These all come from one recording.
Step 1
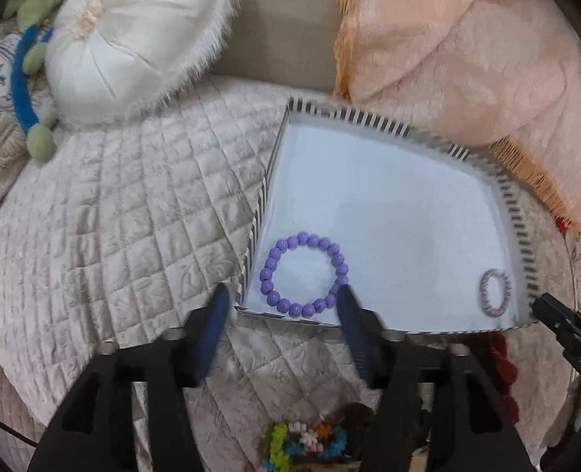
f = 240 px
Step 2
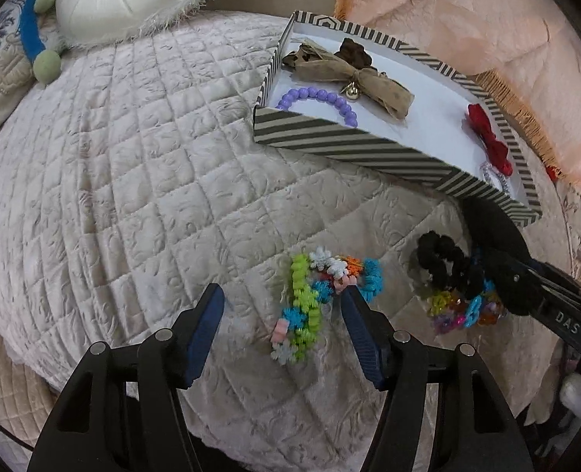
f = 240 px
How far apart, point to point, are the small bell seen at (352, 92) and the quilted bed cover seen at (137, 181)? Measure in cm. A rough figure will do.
19
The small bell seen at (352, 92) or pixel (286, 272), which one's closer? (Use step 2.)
pixel (286, 272)
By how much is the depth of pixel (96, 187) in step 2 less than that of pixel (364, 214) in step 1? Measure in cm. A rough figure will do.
8
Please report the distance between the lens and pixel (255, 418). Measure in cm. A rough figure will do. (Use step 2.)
10
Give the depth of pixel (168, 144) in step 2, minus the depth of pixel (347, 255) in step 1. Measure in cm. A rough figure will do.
-4
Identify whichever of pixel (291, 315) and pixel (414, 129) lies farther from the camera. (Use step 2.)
pixel (414, 129)
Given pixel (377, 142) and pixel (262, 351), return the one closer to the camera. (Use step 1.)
pixel (262, 351)
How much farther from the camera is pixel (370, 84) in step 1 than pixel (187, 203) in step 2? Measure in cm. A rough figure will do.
14
